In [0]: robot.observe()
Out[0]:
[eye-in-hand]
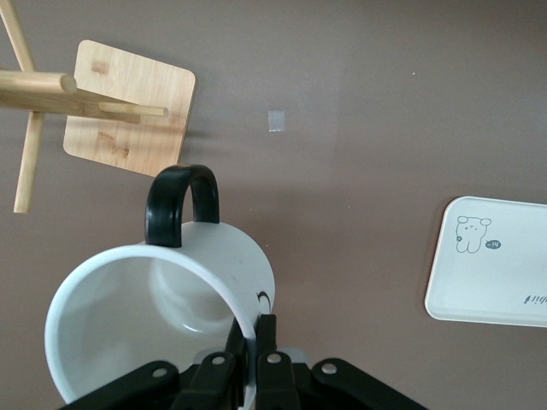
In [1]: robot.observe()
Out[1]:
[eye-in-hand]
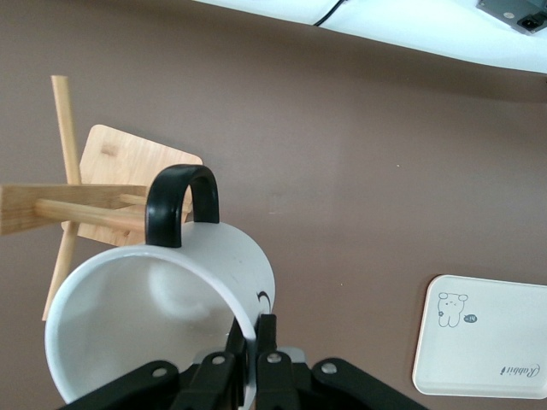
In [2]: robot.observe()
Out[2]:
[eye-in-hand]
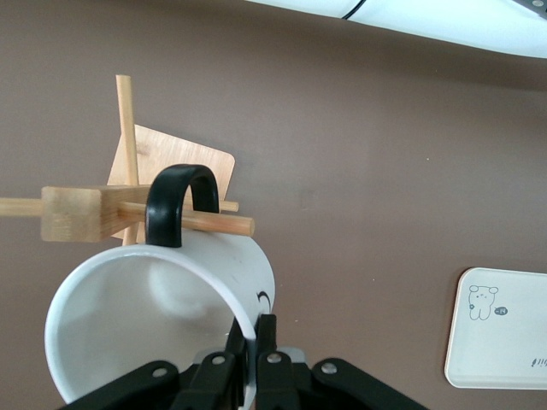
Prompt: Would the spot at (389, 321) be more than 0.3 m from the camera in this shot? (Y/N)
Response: Y

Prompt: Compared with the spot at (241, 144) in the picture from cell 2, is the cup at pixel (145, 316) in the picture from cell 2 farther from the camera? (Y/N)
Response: N

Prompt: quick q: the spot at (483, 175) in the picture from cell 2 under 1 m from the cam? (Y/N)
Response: Y

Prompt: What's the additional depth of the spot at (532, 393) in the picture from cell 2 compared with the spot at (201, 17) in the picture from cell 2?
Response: 0.151 m

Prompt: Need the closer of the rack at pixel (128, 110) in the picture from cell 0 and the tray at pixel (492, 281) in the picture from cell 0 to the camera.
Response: the rack

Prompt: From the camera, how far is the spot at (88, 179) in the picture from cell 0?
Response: 0.491 m

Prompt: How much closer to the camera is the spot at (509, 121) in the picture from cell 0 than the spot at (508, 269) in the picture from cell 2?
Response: 0.080 m

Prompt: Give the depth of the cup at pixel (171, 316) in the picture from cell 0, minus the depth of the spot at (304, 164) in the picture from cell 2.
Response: -0.300 m

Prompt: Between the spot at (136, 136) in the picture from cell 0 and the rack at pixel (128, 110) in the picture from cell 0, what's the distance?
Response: 0.147 m

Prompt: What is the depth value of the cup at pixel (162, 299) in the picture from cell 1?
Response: 0.209 m

